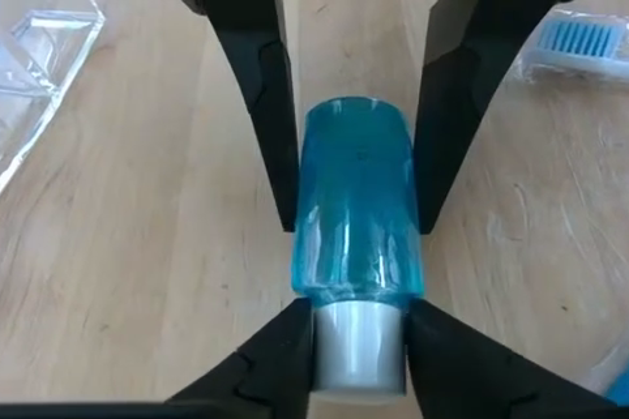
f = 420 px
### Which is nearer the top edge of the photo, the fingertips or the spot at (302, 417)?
the fingertips

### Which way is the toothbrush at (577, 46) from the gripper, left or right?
right

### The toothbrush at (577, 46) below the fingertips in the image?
no

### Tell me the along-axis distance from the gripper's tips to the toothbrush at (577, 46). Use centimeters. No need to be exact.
7 cm

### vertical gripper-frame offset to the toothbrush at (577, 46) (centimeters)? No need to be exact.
up by 7 cm

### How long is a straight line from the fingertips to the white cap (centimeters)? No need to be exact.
2 cm

